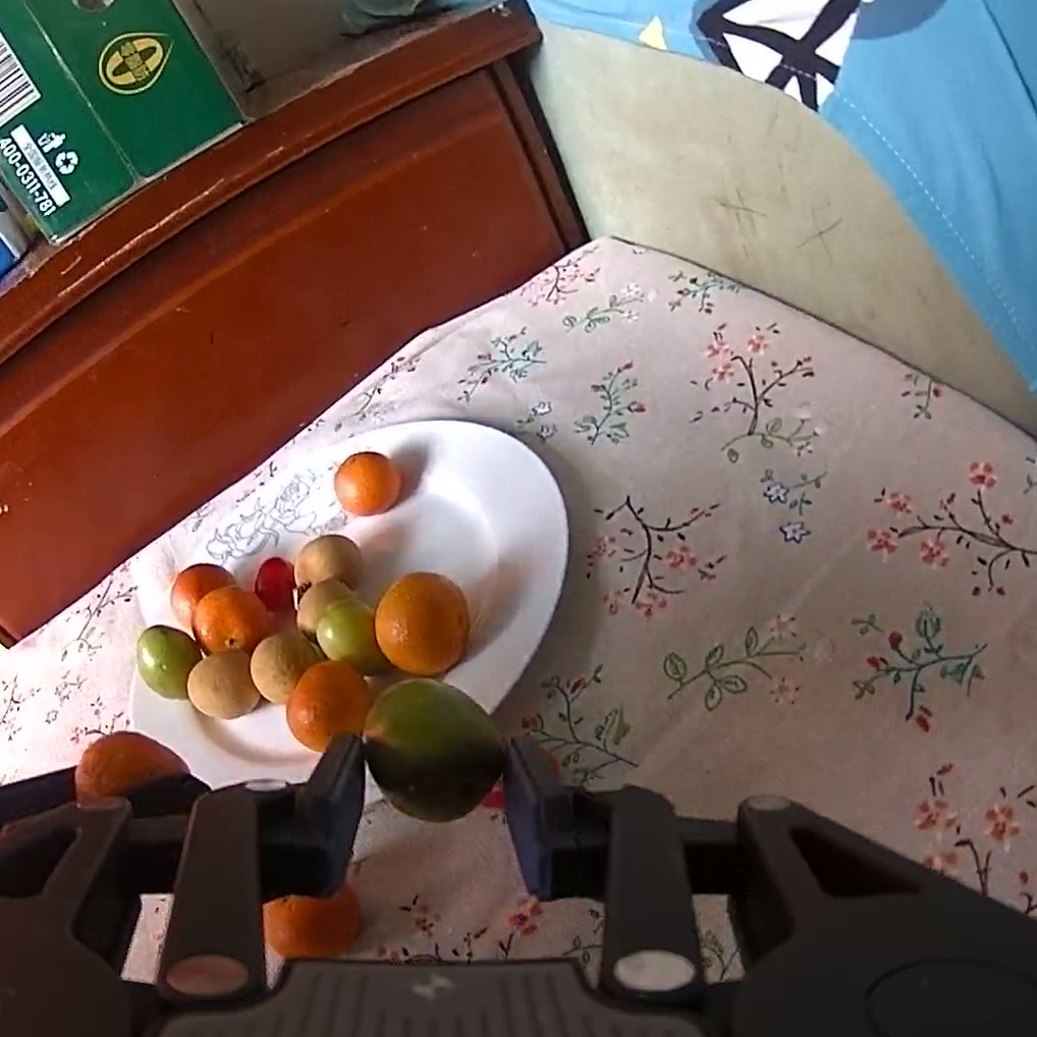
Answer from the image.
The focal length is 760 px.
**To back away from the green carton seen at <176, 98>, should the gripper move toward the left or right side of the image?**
right

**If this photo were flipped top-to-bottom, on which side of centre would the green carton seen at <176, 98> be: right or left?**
left

